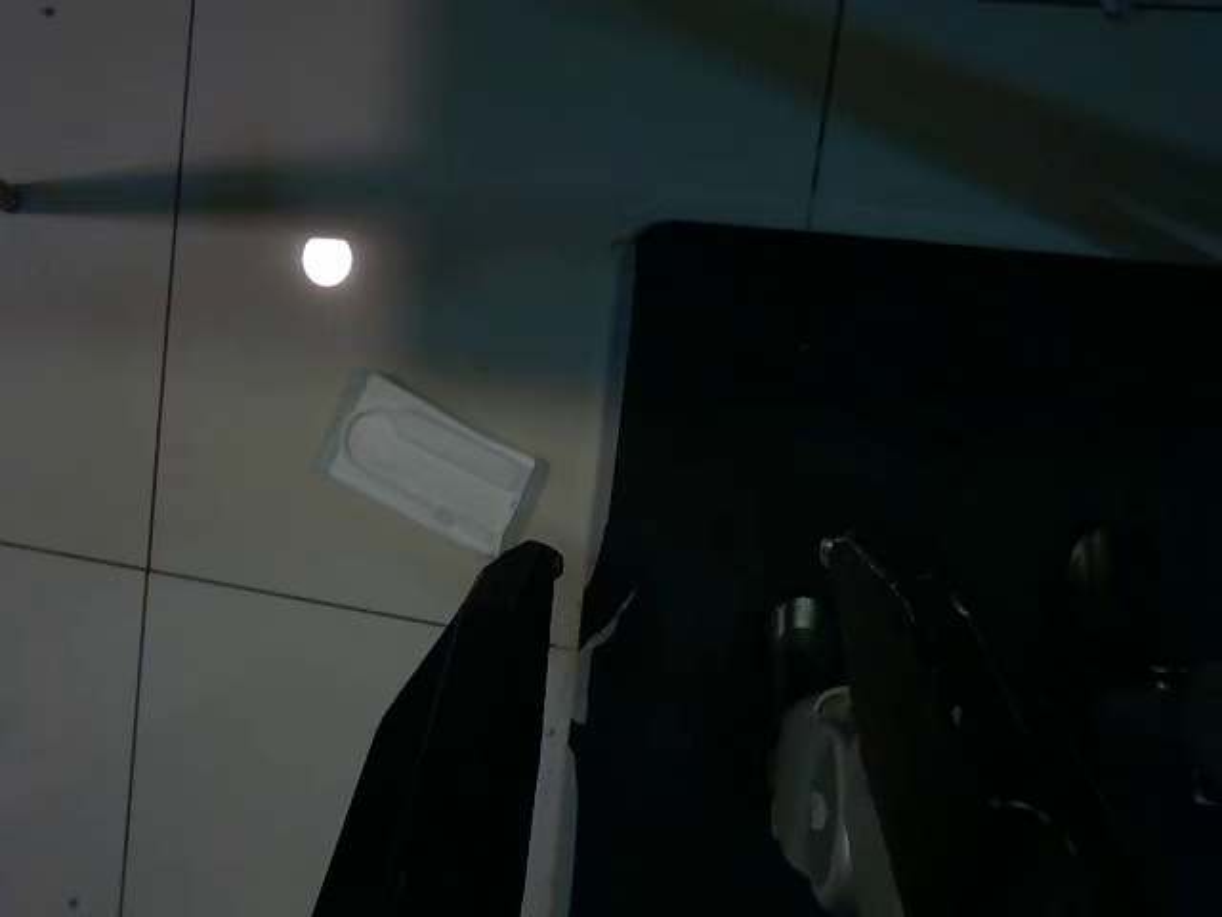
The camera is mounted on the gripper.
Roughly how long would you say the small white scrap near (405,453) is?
7 in.
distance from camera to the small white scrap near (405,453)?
28 in.
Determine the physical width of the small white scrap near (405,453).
4 in.
